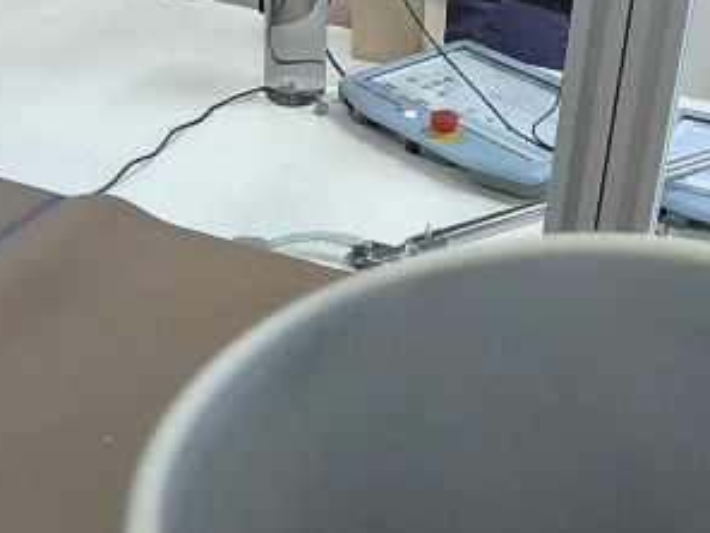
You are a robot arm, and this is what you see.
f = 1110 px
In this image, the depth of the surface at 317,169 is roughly 43.6 in.
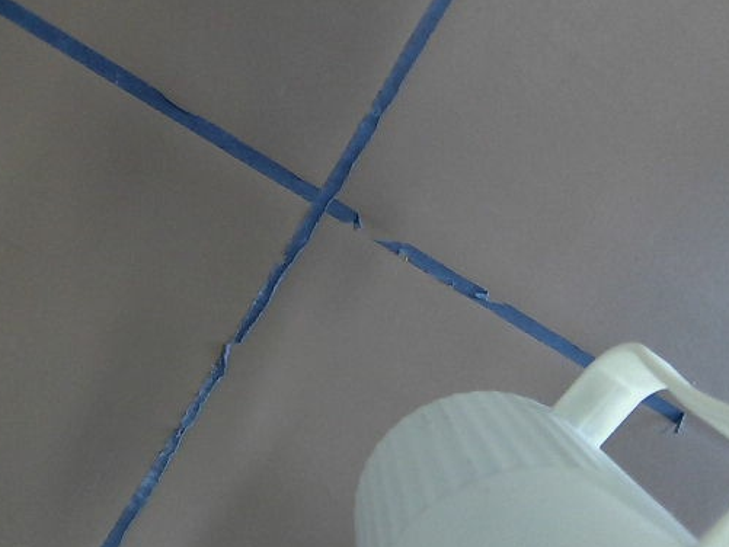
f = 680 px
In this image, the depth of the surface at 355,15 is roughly 15.6 in.
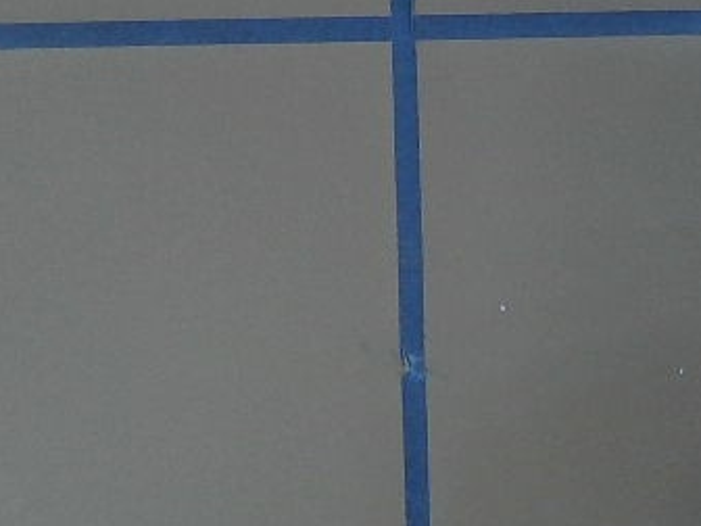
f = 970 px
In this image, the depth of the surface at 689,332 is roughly 15.4 in.
